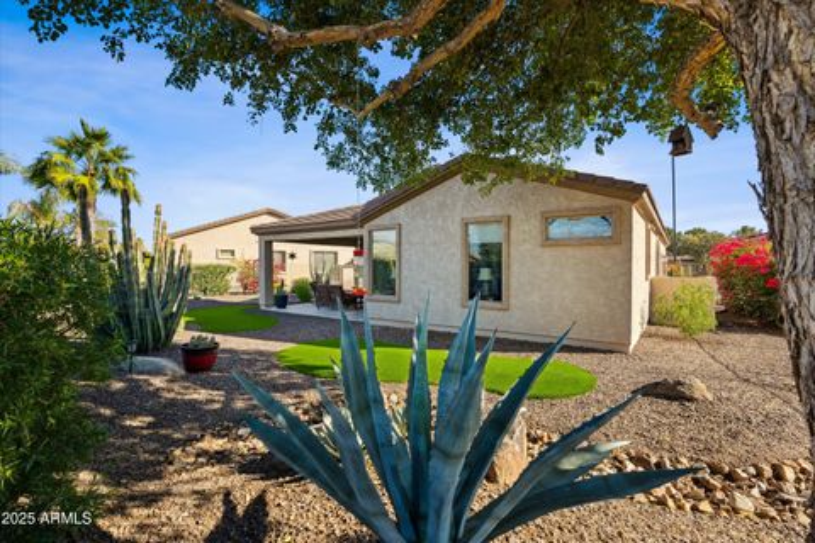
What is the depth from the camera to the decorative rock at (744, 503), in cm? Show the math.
Edges: (729, 498), (755, 510)
Physical span across the line of sight ≈ 21.1 cm
Apparent span = √((755 - 729)² + (510 - 498)²) = 29 px
Focal length ≈ 390 px
Depth = focal length · physical span / apparent span = 390 · 21.1 / 29 = 283.8 cm
